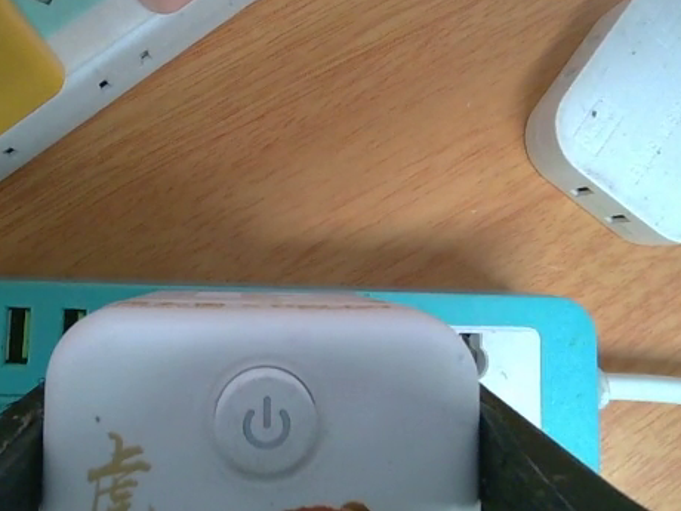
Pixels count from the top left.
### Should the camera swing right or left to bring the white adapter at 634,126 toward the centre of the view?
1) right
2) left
1

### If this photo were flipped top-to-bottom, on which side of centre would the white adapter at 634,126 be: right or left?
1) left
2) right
2

